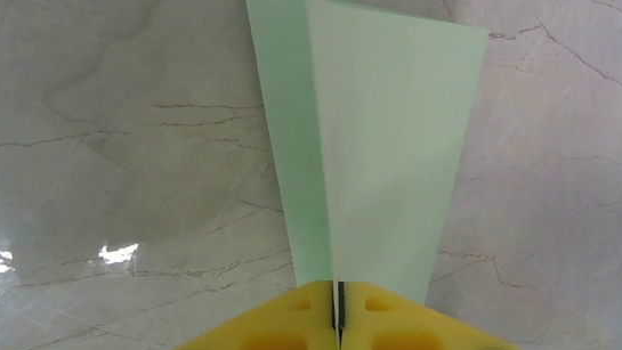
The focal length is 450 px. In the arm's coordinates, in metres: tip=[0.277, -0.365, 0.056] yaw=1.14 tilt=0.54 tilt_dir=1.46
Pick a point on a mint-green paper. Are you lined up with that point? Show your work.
Mint-green paper: at (377, 159)
Spot straight below the gripper: (273, 233)
Error right in the picture: about 0.032 m
Error up in the picture: about 0.017 m
Picture right, in the arm's axes = (cos(yaw), sin(yaw)) = (cos(1.14), sin(1.14)) = (0.418, 0.909)
Picture up, in the arm's axes = (-sin(yaw), cos(yaw)) = (-0.909, 0.418)
Move = error right * picture right + error up * picture up = 0.032 * (0.418, 0.909) + 0.017 * (-0.909, 0.418) = (-0.002, 0.036) m
New position = tip + move = (0.277, -0.365) + (-0.002, 0.036) = (0.275, -0.329) m
Distance to move = sqrt((-0.002)^2 + 0.036^2) = 0.036 m
Lined up (within 0.02 m)? 0.036 >= 0.02, so no
